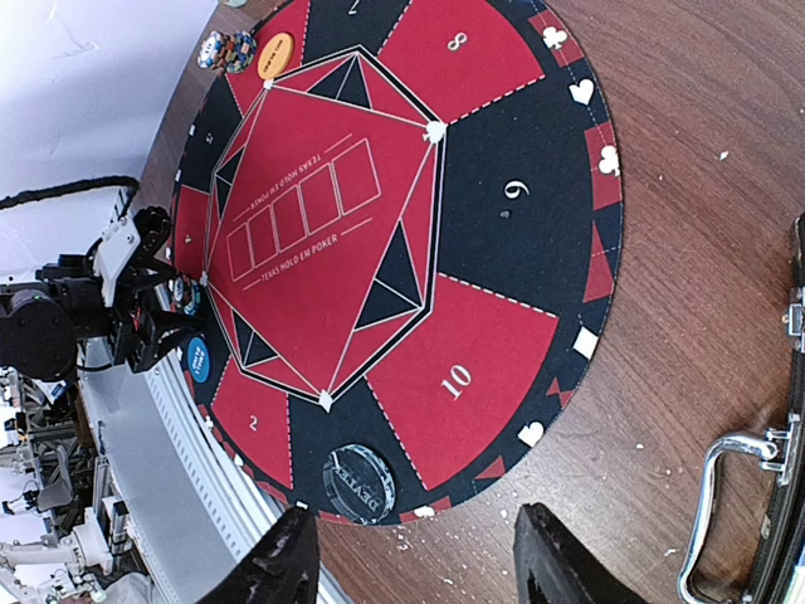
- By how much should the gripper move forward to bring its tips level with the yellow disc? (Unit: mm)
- 341 mm.
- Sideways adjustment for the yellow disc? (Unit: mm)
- Left 127 mm.
